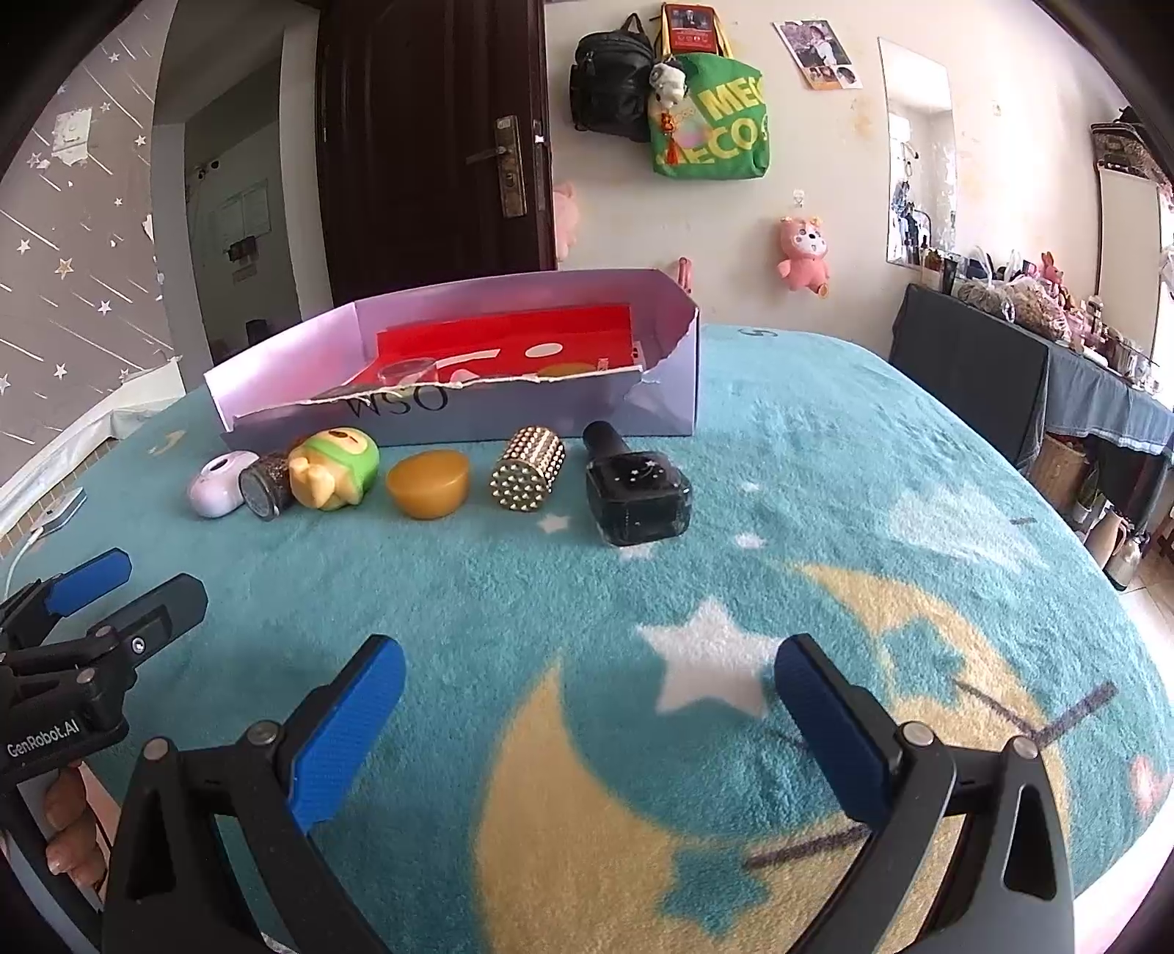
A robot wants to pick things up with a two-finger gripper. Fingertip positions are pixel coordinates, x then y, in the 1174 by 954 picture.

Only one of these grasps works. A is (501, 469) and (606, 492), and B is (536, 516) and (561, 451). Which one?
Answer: B

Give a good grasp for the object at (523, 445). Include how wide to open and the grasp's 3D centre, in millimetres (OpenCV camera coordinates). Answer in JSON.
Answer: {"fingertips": [[503, 515], [569, 454]], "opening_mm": 51, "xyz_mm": [-20, -11, 185]}

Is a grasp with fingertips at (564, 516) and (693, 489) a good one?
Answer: Yes

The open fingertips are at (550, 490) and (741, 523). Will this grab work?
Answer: No

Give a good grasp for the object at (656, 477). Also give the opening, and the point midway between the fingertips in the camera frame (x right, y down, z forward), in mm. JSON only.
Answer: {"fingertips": [[564, 520], [702, 493]], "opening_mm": 56, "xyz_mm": [18, -1, 169]}

